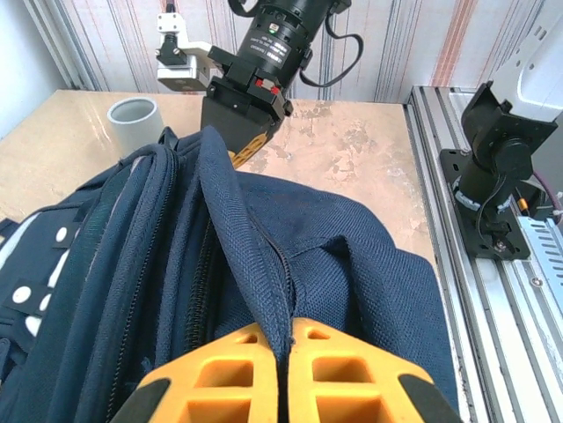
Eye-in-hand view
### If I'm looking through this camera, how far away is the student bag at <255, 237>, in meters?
Around 0.093 meters.

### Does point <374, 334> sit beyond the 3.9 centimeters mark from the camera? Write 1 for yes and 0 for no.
1

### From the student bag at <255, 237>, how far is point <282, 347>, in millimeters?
approx 30 millimeters

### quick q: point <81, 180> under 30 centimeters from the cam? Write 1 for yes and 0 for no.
0

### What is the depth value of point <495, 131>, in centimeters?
36.0 centimeters.

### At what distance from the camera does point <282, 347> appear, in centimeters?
I'd estimate 7.4 centimeters.

